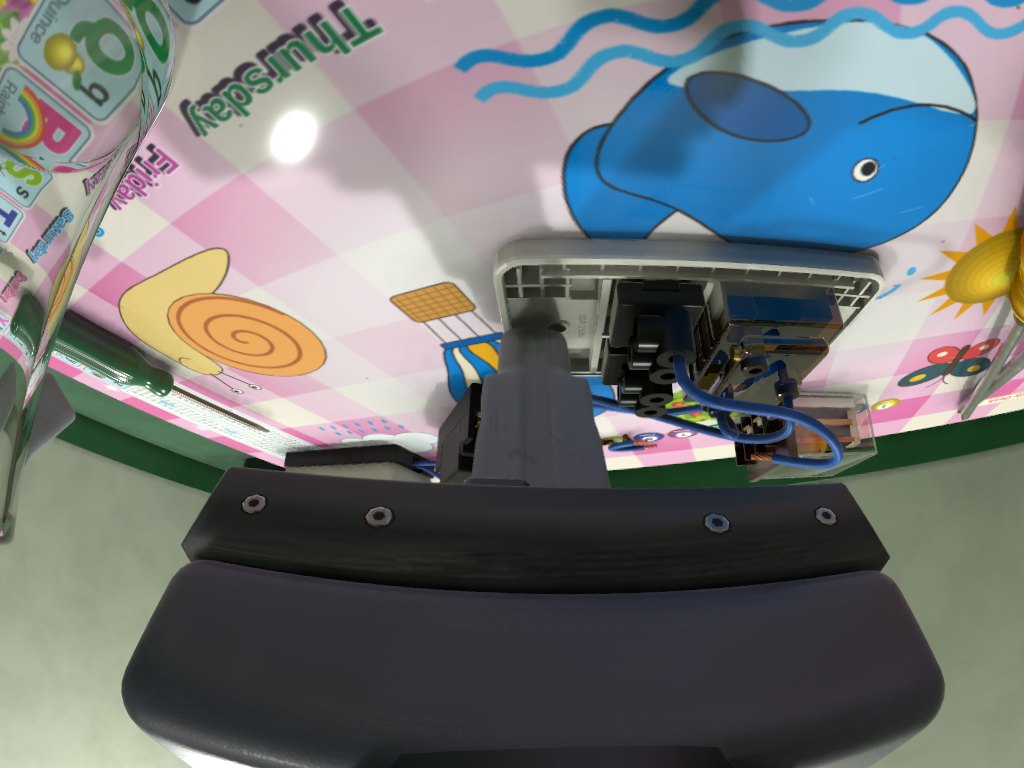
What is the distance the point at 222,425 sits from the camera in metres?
0.294

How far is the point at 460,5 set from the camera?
69 mm

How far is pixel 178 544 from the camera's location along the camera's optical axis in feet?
4.710

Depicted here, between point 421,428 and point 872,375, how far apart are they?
9.16 inches

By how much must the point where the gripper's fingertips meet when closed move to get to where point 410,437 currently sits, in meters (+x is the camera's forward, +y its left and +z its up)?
(0.129, 0.066, -0.040)

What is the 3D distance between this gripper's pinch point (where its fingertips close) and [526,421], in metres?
0.051

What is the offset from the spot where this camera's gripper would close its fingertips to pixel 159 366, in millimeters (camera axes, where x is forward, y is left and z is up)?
(47, 182, 0)

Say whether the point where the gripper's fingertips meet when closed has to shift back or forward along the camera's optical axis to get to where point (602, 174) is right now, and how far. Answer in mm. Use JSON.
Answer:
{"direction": "back", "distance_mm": 57}

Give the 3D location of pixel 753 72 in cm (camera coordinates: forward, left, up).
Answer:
(7.6, -4.6, 5.9)

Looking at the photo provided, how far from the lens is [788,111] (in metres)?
0.083

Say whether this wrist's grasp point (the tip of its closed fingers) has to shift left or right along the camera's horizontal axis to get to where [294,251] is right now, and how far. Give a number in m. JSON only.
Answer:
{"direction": "left", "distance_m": 0.069}

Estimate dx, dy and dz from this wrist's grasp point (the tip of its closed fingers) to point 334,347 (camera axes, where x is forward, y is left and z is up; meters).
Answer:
(0.026, 0.076, 0.005)

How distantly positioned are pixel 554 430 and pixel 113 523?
174.3 cm

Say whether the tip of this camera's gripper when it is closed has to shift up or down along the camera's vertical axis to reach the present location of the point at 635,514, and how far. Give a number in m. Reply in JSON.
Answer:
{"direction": "down", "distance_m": 0.028}

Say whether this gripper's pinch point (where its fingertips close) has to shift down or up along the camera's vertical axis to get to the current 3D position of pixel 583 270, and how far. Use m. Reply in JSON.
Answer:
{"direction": "up", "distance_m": 0.021}

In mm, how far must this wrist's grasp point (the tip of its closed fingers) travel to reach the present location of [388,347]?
59

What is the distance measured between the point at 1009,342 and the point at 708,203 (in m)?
0.149

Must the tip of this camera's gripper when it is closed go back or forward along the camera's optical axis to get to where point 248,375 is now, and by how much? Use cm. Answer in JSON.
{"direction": "forward", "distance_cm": 5.4}

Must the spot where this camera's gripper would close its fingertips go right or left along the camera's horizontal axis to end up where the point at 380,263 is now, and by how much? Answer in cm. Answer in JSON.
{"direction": "left", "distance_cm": 4.4}

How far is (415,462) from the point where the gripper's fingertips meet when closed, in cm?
18.2
